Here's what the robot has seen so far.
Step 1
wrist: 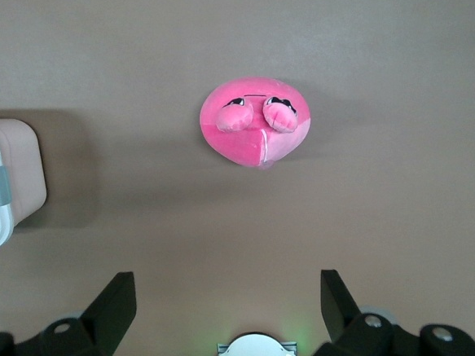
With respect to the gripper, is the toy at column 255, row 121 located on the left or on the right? Right
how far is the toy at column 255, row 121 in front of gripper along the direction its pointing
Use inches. 12.2 inches
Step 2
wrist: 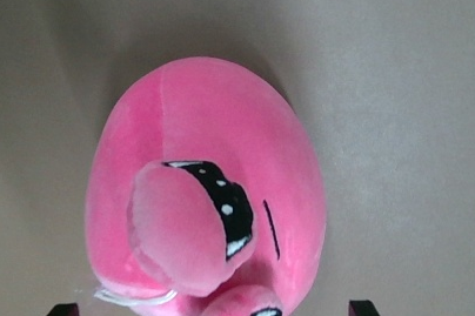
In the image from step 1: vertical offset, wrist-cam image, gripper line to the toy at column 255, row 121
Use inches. Up by 3.3 inches
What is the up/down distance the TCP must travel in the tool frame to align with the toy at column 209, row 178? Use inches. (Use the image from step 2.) Up by 1.6 inches
